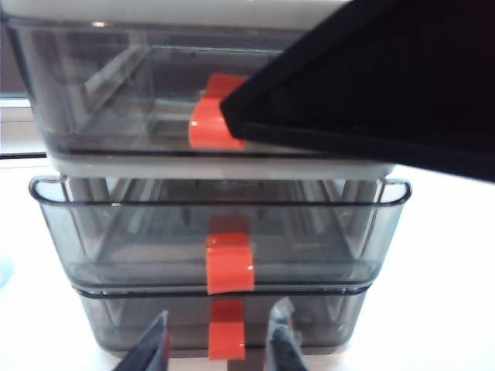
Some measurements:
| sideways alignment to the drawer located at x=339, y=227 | 0.05 metres right |
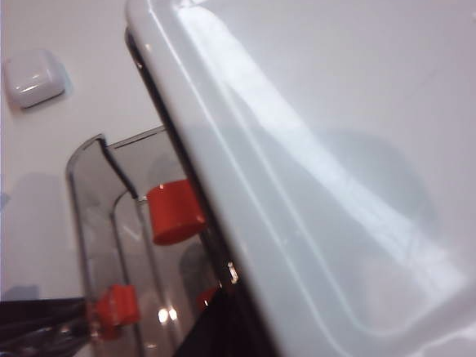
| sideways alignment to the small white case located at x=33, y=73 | 0.19 metres left |
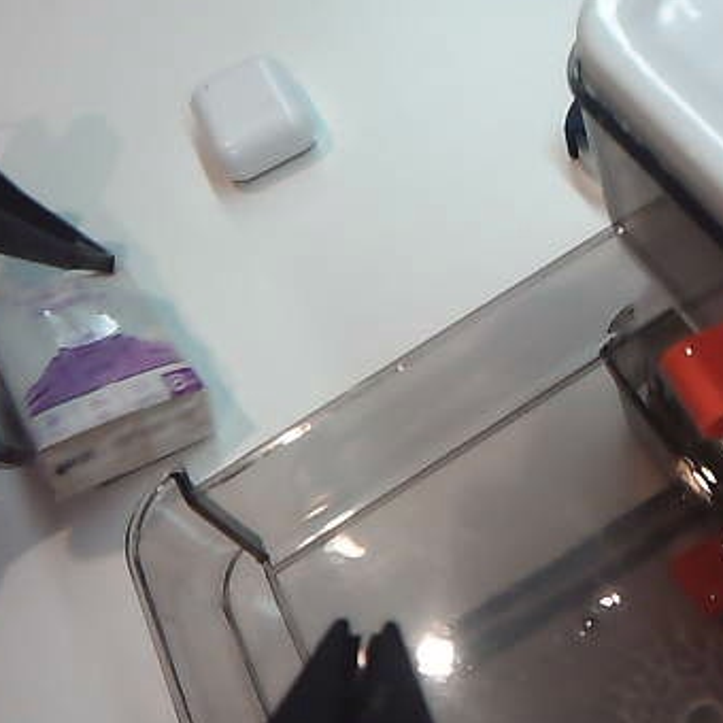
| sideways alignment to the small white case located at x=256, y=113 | 0.08 metres left |
